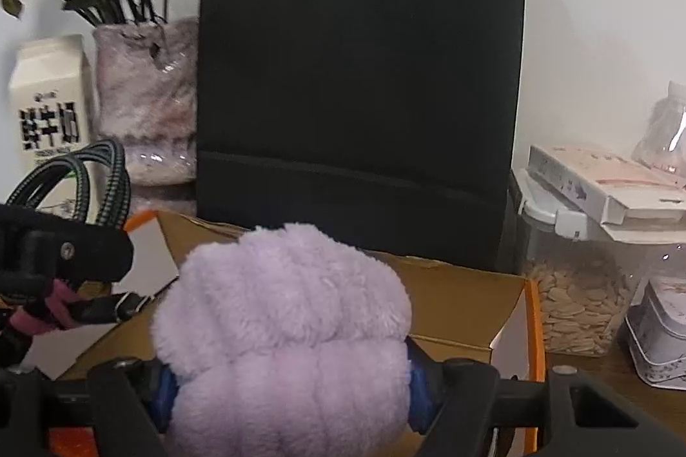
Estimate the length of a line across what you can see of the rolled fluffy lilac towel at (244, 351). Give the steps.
Physical span ~ 5.8 cm
Endpoints: (156, 357), (405, 341)
Span in the image = sqrt((405 - 156)**2 + (357 - 341)**2) = 250 px
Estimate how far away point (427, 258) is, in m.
0.33
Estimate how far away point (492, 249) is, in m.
0.31
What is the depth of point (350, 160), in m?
0.34
